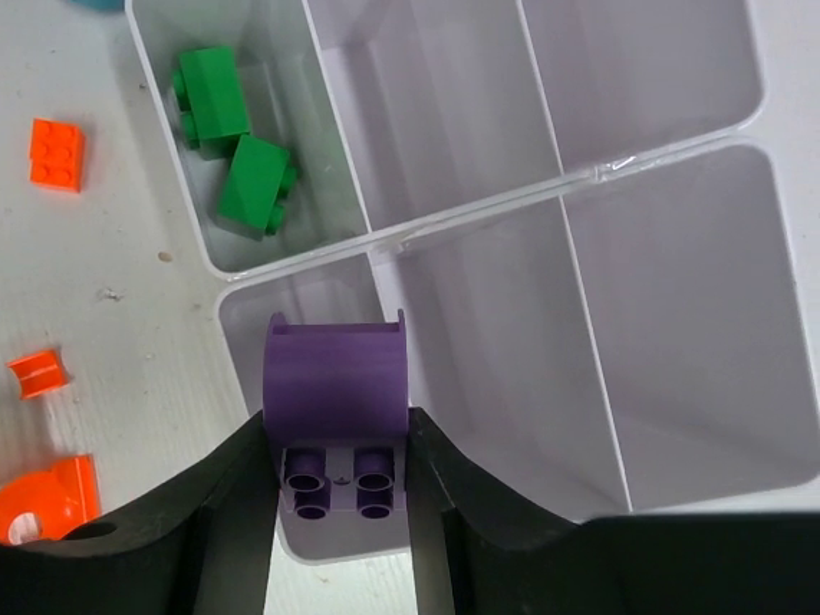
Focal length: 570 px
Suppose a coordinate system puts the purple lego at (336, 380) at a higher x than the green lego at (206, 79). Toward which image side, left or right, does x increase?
right
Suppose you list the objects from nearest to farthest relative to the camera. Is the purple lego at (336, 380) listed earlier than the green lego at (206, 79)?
yes
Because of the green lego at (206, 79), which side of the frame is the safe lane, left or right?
right
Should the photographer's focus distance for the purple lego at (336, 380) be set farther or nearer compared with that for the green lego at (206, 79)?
nearer
